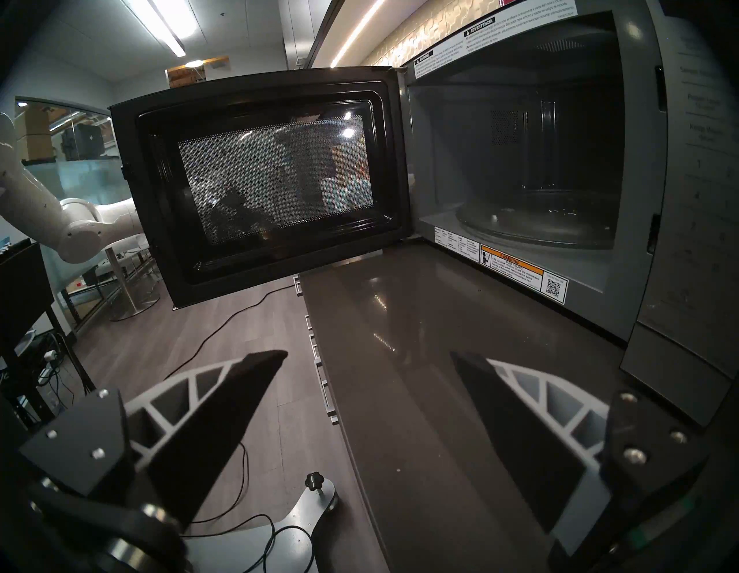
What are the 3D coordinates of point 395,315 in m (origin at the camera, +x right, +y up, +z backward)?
(0.034, -0.041, -0.320)

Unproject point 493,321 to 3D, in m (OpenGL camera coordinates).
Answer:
(0.132, -0.043, -0.283)

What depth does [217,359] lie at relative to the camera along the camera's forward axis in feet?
5.55

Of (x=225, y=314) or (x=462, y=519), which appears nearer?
(x=462, y=519)

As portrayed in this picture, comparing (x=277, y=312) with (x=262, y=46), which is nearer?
(x=277, y=312)

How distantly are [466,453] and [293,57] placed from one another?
448.0 centimetres

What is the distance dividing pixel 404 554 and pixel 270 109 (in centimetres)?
48.3

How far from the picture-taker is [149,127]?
1.021 feet

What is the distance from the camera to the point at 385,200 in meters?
0.50

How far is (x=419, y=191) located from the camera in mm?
502

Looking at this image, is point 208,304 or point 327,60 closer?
point 327,60

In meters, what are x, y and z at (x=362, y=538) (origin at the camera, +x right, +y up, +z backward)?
(-0.010, -0.797, -0.745)

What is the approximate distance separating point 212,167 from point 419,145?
1.085 ft

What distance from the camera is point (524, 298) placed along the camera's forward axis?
0.31 m

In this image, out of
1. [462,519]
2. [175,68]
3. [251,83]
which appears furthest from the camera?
[175,68]

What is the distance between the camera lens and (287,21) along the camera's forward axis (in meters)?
2.86

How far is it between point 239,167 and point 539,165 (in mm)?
589

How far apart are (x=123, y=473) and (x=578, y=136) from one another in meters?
0.72

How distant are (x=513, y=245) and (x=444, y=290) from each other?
3.92 inches

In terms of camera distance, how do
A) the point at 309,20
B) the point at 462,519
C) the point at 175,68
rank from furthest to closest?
the point at 175,68 → the point at 309,20 → the point at 462,519

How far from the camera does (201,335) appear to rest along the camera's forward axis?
1.97 meters

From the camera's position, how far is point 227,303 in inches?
95.00

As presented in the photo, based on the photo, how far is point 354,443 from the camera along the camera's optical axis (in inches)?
7.24
